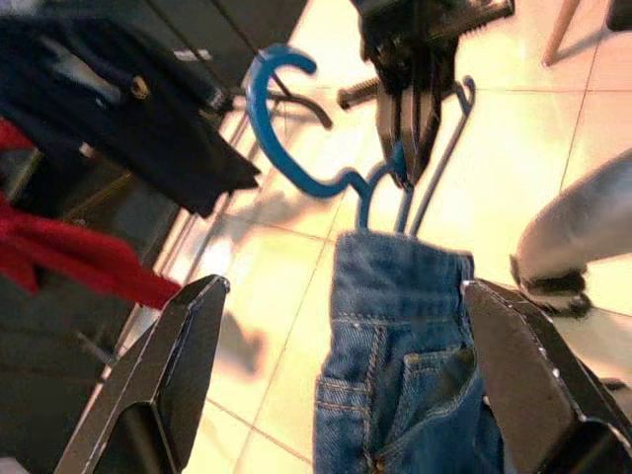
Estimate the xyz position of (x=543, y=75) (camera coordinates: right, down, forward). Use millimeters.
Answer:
(573, -405, 1006)

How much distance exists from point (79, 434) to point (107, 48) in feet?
3.222

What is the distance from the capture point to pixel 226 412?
1.085m

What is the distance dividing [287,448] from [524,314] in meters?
1.029

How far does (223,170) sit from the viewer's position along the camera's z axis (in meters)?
1.096

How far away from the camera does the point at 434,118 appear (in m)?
0.227

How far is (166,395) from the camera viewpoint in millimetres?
71

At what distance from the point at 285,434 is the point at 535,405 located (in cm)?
103.1

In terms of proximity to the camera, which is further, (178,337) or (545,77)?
(545,77)

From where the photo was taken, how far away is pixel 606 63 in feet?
3.100

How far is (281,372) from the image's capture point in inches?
41.67

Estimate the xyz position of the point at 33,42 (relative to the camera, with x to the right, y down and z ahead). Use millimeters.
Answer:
(-576, -389, 805)

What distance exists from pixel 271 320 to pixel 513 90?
890mm

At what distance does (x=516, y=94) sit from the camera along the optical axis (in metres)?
1.022

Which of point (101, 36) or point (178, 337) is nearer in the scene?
point (178, 337)

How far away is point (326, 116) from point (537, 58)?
2.003 ft

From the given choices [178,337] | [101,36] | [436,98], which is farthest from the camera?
[101,36]

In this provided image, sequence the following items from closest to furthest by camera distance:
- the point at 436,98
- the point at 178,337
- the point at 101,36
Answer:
the point at 178,337, the point at 436,98, the point at 101,36

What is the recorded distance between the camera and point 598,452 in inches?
2.63

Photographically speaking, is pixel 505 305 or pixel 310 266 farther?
pixel 310 266

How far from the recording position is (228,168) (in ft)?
3.628

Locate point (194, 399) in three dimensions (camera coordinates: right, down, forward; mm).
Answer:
(-26, 34, 82)

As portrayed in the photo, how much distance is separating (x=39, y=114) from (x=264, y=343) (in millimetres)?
757
